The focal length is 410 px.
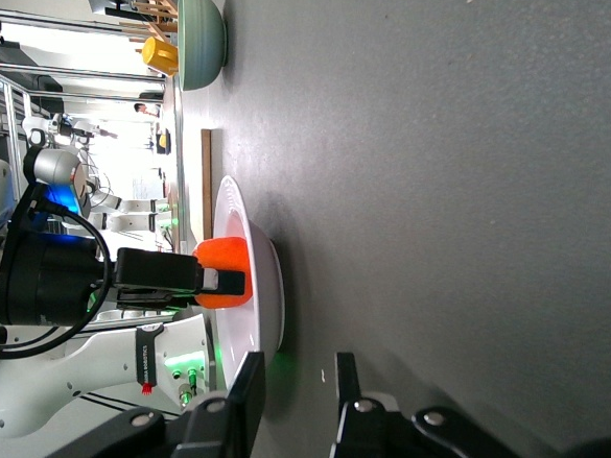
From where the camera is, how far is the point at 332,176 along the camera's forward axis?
0.231 meters

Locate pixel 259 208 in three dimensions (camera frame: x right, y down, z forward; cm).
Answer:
(-4.5, -2.0, 39.8)

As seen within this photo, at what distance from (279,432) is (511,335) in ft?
0.954

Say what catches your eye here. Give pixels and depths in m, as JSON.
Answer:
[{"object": "orange", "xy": [227, 255], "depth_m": 0.358}]

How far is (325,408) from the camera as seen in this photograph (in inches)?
9.84

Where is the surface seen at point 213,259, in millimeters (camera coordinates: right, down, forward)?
(-80, 27, 356)

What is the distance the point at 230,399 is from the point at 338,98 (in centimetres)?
16.2

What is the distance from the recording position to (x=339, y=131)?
220 millimetres

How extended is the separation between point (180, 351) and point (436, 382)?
0.771 m

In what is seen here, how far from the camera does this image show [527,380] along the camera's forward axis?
11.0 cm

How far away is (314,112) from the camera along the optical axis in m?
0.253

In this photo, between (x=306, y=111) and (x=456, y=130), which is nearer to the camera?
(x=456, y=130)

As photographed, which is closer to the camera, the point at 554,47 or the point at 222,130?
the point at 554,47

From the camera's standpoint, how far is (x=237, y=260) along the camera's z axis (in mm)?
357

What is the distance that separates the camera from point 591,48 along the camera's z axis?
91 millimetres

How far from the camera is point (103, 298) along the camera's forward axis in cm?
31.5

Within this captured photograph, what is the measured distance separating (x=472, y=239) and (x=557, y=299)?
3.3cm

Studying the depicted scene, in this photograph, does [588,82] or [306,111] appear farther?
[306,111]
